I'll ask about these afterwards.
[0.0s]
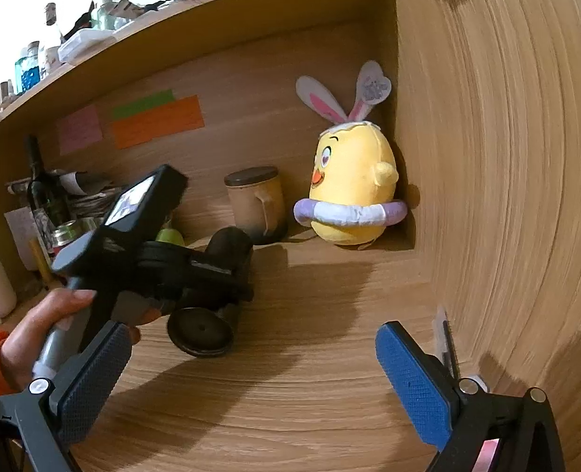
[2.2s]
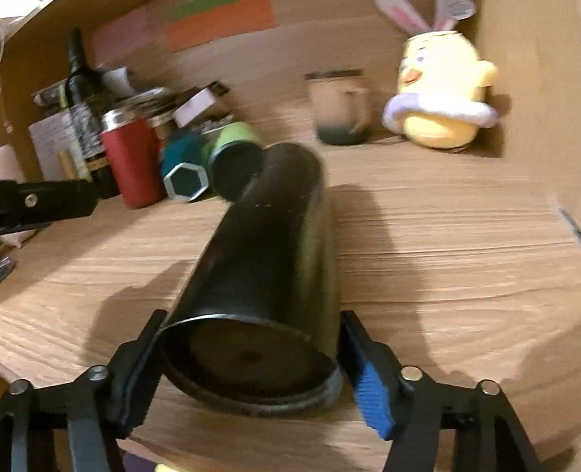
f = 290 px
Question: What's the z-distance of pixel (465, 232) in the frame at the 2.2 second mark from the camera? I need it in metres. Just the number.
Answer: 0.199

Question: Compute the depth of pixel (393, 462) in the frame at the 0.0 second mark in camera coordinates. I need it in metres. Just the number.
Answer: 0.139

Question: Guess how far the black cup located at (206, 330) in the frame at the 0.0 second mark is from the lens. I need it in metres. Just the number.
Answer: 0.248

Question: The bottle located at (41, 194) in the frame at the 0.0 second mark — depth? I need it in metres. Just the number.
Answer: 0.372

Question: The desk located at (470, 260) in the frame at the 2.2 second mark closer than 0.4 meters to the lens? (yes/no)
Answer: Yes.

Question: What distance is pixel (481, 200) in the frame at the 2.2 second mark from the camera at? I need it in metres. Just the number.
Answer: 0.236

